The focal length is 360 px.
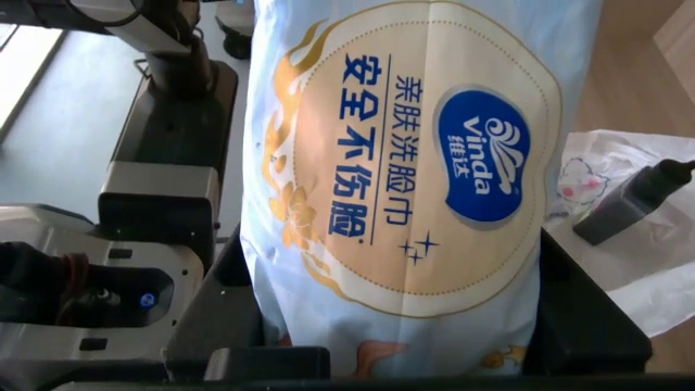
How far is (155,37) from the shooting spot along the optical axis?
459 millimetres

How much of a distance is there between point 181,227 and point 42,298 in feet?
0.551

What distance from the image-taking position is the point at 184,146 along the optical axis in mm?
524

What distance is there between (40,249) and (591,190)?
0.686m

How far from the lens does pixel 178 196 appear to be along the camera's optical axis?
0.487 metres

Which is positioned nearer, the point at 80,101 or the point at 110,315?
the point at 110,315

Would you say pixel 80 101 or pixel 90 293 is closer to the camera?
pixel 90 293

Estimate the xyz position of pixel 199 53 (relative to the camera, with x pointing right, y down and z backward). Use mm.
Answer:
(-213, -207, -513)

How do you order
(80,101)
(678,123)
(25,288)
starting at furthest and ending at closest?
(80,101) > (678,123) > (25,288)

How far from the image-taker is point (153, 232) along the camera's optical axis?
0.485m

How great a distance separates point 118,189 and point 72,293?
0.157 meters

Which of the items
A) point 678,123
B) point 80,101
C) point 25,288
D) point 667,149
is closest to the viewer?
point 25,288

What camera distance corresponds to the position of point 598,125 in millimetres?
556

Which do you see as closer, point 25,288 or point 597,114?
point 25,288

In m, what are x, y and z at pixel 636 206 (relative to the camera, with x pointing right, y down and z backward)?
(0.314, 0.012, -0.379)

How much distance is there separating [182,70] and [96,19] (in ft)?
0.381

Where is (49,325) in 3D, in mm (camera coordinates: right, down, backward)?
(-326, 143, -387)

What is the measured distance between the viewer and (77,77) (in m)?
1.686

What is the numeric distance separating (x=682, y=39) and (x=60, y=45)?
240.3 centimetres

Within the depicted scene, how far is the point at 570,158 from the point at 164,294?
0.556 m

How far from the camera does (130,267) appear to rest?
44.4cm

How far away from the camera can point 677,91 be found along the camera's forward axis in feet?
1.826

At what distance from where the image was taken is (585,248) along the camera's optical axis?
44.1 cm
